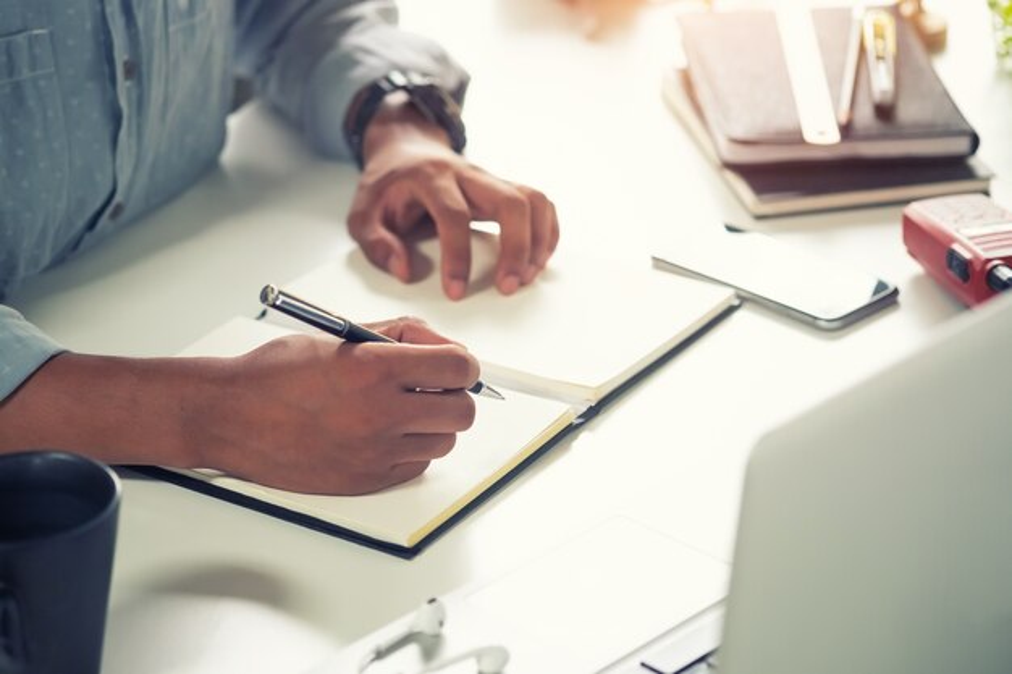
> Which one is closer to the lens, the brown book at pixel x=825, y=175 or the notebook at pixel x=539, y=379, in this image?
notebook
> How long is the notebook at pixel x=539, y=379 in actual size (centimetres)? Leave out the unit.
29
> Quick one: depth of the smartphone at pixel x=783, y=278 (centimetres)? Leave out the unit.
119
